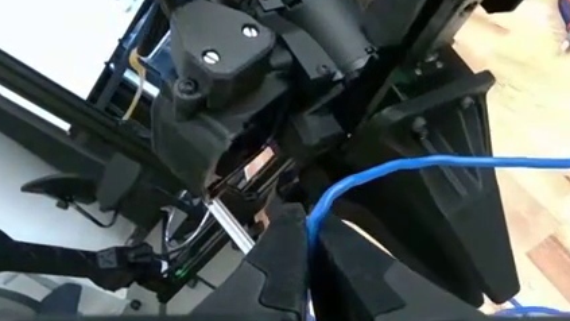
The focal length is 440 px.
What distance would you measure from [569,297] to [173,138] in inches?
14.91

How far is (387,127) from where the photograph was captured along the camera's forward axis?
0.149 metres

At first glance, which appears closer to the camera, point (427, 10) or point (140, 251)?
point (427, 10)

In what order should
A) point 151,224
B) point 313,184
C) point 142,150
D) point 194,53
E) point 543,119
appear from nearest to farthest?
1. point 194,53
2. point 313,184
3. point 543,119
4. point 142,150
5. point 151,224

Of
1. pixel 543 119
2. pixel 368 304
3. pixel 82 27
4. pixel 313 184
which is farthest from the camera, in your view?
pixel 82 27

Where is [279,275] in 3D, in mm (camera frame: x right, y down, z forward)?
(-1, 18, 69)

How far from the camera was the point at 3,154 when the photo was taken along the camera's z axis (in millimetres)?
2639

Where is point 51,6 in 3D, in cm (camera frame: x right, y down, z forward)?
(-140.0, -92.7, 251.4)

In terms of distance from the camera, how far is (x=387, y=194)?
0.590ft

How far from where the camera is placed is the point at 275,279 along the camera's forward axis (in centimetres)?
6.8

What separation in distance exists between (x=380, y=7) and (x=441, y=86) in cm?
4.9

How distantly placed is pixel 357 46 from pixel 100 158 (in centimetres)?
260.9

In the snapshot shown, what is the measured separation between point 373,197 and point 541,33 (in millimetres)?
477

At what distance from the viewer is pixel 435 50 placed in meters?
0.150

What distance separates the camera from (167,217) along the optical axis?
2863mm

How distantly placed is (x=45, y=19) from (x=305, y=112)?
2829 millimetres

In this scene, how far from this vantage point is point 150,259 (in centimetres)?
84.0

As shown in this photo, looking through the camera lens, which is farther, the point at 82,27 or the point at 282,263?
the point at 82,27

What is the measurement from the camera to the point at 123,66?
2.772m

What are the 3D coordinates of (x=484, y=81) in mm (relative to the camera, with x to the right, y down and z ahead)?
(74, -30, 165)

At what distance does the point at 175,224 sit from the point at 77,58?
1.184m

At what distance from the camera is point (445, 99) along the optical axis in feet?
0.515

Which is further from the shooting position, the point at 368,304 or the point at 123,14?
the point at 123,14
